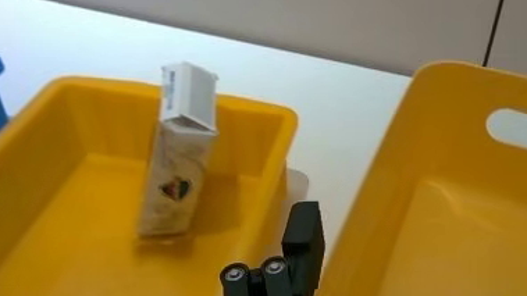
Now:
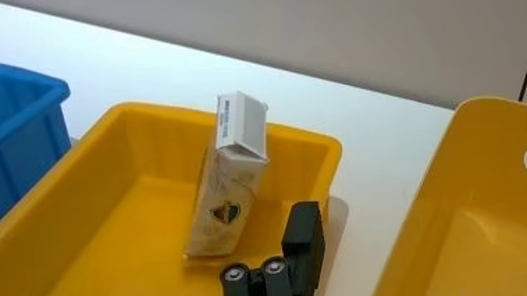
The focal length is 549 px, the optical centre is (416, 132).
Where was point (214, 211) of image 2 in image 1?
[163, 188]
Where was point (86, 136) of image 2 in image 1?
[24, 112]
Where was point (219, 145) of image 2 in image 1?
[163, 118]
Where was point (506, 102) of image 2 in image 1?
[467, 66]
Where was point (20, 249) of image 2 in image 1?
out of view
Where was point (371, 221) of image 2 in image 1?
[333, 193]
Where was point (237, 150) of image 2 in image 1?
[183, 123]
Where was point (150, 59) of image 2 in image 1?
[97, 31]
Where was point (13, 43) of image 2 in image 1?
out of view
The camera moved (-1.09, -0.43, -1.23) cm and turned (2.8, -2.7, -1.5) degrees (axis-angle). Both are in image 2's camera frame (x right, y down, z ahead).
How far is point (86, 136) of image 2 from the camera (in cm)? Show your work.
Same point in image 1: (24, 112)
Lens distortion: too large to triangulate
Depth ≈ 38.4 cm
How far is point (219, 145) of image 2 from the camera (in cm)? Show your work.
Same point in image 1: (163, 118)
Lens distortion: small
Without the rotation = (163, 118) rotated by (-2.8, 2.7, 1.5) degrees = (194, 139)
Shift in x = 194 - 219 = -25 px
Pixels from centre = 194 - 416 = -222 px
Depth = (focal length × move right - pixels from centre × move ahead) / shift = (549 × (-1.09) - (-222) × (-1.23)) / (-25) = (-598.41 - 273.06) / (-25) = -871.47 / (-25) = 34.9 cm
